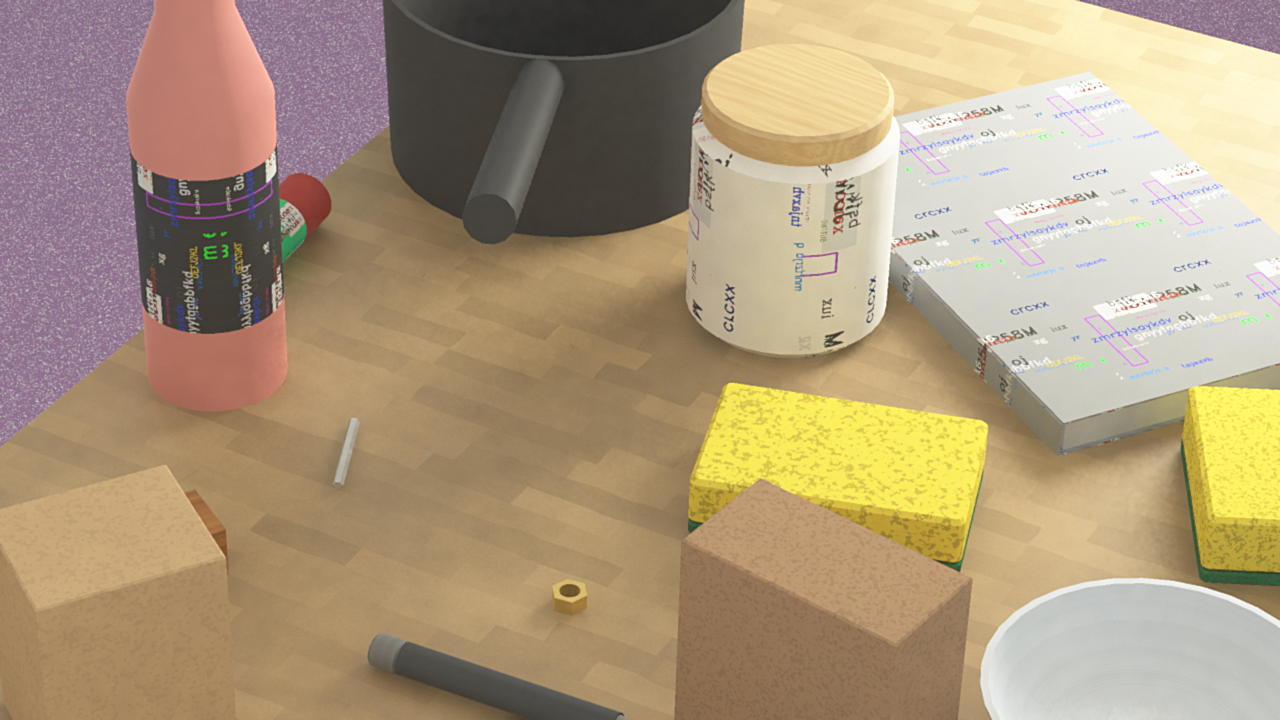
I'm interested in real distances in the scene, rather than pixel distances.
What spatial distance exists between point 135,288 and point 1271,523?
1802 millimetres

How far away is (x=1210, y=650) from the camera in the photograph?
1.23 m

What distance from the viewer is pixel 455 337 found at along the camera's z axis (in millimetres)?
1416

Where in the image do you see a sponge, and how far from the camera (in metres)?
[847, 464], 1.299 metres

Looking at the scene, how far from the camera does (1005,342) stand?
1.39 meters

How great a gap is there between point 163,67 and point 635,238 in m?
0.28

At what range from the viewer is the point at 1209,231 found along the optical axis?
146.9 centimetres

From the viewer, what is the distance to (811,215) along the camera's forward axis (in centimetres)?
136.0

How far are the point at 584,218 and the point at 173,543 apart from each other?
1.260 feet

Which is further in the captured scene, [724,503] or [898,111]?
[898,111]

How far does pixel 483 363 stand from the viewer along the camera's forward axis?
4.592ft

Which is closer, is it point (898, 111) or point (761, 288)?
point (761, 288)

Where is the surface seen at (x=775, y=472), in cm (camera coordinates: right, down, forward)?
(5.4, 4.5, 129.3)

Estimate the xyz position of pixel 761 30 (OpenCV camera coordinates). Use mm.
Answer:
(62, -169, 1649)

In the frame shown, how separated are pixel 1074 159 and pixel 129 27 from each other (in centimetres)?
195.5

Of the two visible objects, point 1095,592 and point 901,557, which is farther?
point 1095,592

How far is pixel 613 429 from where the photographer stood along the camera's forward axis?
1362 mm

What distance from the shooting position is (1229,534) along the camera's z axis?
1271 mm
